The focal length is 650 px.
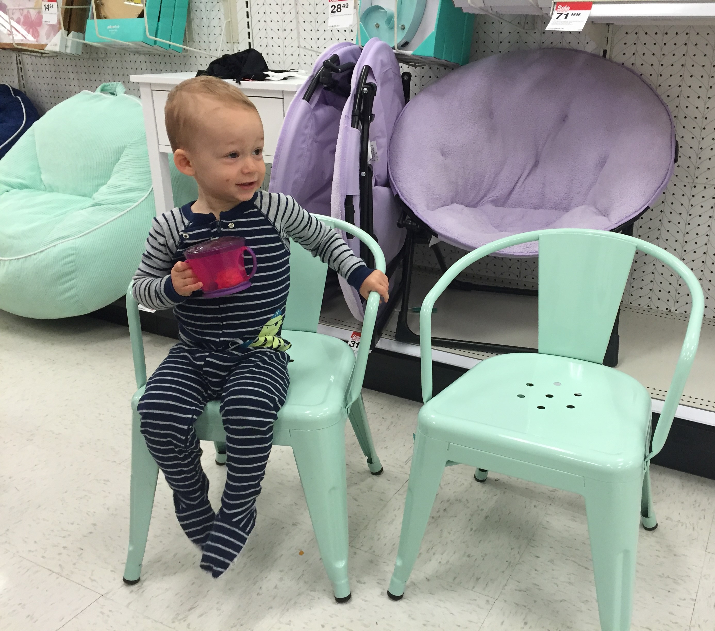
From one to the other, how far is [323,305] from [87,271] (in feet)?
2.72

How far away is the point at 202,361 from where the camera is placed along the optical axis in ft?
3.88

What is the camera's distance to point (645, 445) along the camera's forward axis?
105 centimetres

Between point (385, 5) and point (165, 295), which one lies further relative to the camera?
point (385, 5)

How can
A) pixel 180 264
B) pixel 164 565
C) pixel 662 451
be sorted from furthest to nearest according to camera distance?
pixel 662 451 → pixel 164 565 → pixel 180 264

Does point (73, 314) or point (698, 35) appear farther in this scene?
point (73, 314)

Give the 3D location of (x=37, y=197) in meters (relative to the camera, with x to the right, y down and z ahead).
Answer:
(-1.26, -0.47, 2.56)

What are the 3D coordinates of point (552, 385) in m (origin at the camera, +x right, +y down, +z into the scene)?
(0.36, 0.13, 1.22)

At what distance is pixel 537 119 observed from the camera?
2.02 metres

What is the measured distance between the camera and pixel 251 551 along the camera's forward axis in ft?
4.50

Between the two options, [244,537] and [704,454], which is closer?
[244,537]

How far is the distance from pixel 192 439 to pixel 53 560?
0.49 m

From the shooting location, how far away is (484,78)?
2.05 metres

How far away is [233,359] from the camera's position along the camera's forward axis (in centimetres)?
119

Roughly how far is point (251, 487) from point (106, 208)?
157cm

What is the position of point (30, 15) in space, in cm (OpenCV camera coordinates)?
(-145, -133, 289)

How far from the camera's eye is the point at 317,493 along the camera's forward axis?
45.8 inches

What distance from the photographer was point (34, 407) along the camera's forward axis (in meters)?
1.97

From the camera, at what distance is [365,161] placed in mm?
1743

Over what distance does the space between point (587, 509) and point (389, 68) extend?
4.56 ft

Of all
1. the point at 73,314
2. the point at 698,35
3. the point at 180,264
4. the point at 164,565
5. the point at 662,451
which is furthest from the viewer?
the point at 73,314

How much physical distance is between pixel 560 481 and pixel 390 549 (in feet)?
1.62

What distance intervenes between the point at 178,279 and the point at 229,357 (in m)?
0.18
